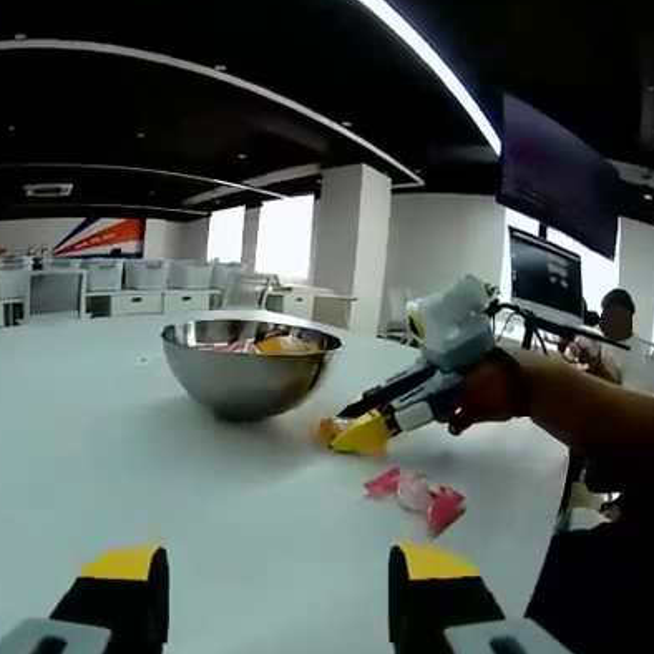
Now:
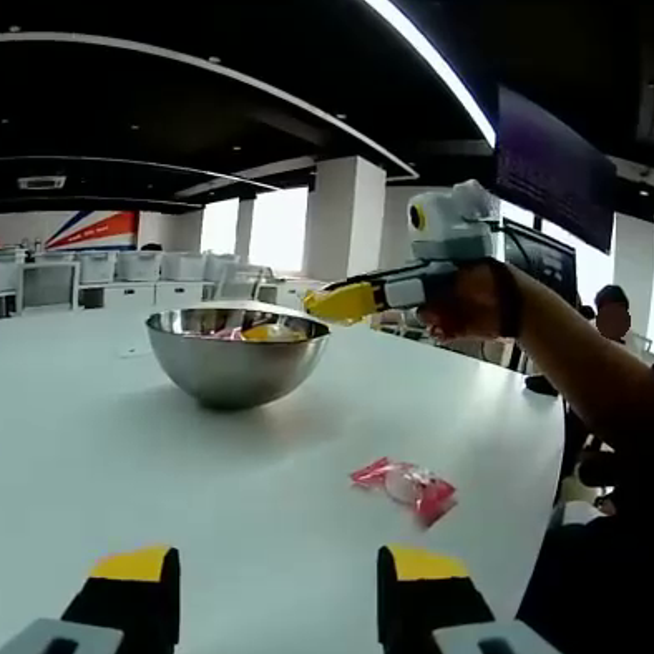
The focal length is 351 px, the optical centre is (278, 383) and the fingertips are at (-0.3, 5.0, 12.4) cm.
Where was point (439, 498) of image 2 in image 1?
[449, 507]
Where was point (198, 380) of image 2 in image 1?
[212, 392]
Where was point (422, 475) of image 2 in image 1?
[432, 484]
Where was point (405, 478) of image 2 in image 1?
[416, 487]
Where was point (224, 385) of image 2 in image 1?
[238, 397]
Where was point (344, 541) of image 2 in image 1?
[353, 552]
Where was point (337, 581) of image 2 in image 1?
[349, 588]
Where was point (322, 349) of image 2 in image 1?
[334, 361]
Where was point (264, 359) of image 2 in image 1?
[278, 371]
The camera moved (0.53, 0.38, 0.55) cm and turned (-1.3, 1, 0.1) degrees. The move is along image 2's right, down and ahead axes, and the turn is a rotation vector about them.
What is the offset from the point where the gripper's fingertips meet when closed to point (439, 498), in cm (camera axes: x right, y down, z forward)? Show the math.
In image 1: (449, 507)
Lens distortion: too large to triangulate
Depth by eye ≈ 22.5 cm
Right of the camera ≈ 11.6 cm
Down from the camera ≈ 8.4 cm
From the fingertips = (right, down, depth) - fingertips = (11.6, 8.4, 22.5) - (-0.3, 5.0, 12.4) = (11.9, 3.4, 10.1) cm
Between the fingers? no
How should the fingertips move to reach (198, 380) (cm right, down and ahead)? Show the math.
In image 1: (212, 392)
Lens distortion: small
Without the rotation = (212, 392) rotated by (1.3, -1, -0.1) degrees = (206, 384)
Shift in x = 206 - 198 = 8 px, too small to triangulate
Depth by eye ≈ 31.4 cm
Right of the camera ≈ -7.3 cm
Down from the camera ≈ -0.2 cm
From the fingertips = (right, down, depth) - fingertips = (-7.3, -0.2, 31.4) - (-0.3, 5.0, 12.4) = (-7.0, -5.2, 19.0) cm
Between the fingers? no
